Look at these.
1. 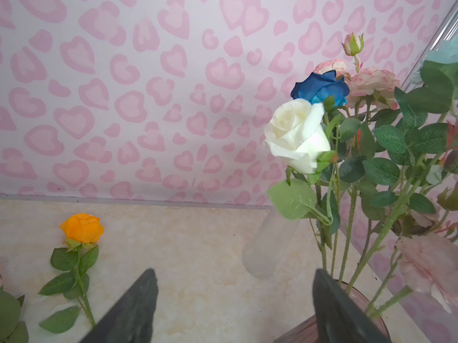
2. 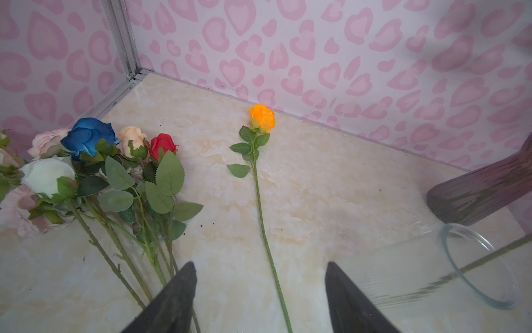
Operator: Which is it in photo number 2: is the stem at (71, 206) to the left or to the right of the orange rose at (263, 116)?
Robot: left
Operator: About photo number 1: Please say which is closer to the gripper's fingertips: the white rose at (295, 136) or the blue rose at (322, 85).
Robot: white rose
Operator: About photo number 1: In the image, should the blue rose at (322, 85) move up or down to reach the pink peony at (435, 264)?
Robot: down
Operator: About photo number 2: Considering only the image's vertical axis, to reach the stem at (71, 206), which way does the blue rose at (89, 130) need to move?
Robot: down
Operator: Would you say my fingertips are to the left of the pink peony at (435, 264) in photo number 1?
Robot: yes
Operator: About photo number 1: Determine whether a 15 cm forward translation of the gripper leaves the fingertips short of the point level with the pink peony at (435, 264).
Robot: no
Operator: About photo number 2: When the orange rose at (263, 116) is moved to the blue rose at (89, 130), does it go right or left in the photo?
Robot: left
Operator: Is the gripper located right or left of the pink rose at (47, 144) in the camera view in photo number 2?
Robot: right
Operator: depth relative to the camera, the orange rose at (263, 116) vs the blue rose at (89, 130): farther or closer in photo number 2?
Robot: farther
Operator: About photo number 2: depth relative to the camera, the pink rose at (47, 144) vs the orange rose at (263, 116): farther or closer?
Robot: closer
